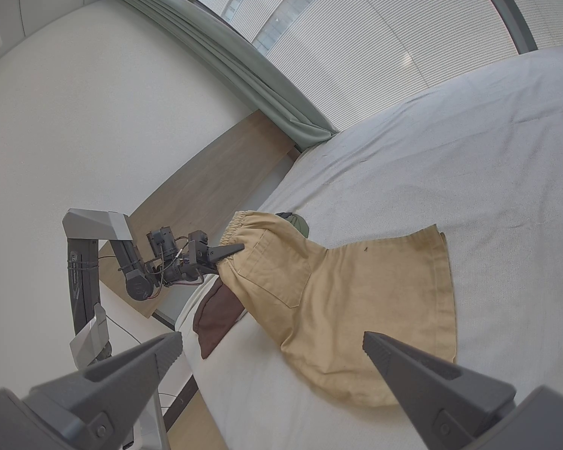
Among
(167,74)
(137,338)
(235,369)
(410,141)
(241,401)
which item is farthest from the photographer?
(167,74)

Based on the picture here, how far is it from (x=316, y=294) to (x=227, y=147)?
110.5 cm

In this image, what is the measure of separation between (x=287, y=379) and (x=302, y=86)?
1.572 metres

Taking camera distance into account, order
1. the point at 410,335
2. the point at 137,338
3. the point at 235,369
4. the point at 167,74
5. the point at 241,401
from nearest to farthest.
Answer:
1. the point at 410,335
2. the point at 241,401
3. the point at 235,369
4. the point at 137,338
5. the point at 167,74

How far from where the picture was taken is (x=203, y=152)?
108.1 cm

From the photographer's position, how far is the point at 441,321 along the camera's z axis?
18.1 centimetres

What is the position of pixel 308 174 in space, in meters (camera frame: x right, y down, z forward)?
(0.133, -0.251, 0.956)

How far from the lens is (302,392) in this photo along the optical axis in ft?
0.748

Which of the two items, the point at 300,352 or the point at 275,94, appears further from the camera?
the point at 275,94

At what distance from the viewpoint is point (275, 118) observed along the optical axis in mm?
1263

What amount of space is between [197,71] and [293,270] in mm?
1590

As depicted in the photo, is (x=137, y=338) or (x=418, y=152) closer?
(x=418, y=152)

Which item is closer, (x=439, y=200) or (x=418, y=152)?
(x=439, y=200)

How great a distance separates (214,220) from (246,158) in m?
0.478

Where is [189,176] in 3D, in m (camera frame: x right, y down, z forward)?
(-0.507, -0.275, 1.012)

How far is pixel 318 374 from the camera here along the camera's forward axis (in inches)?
9.11

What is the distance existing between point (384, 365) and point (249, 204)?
116.8 cm

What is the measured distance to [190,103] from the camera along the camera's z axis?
3.657 feet

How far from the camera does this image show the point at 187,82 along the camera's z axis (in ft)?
3.653

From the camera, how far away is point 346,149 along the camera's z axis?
2.808 ft

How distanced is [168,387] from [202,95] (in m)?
1.892

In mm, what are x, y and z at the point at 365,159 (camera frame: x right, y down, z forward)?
(297, -233, 648)

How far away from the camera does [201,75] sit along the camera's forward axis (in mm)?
1178
